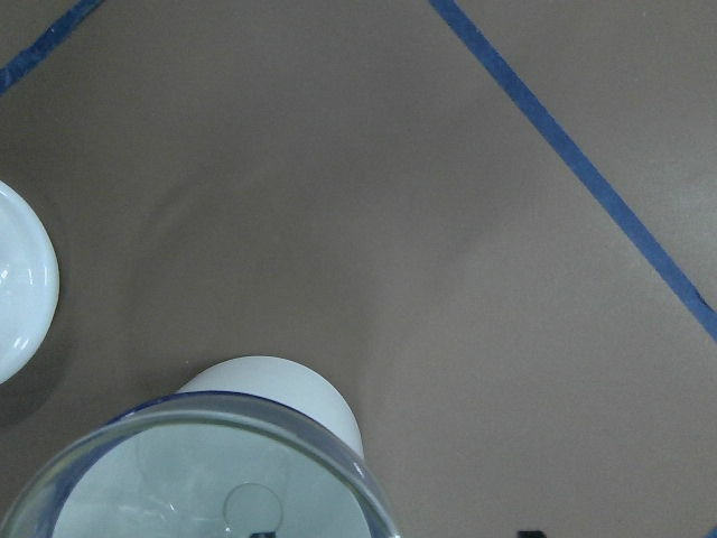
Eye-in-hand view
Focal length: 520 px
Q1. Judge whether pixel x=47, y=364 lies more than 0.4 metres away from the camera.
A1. No.

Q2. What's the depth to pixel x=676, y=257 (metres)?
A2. About 0.25 metres.

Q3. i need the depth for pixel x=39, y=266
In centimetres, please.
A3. About 23 centimetres.

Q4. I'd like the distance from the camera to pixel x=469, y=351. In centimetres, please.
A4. About 25 centimetres.

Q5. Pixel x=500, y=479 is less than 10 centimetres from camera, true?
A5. No.

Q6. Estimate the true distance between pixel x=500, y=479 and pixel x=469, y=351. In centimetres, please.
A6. About 6 centimetres.

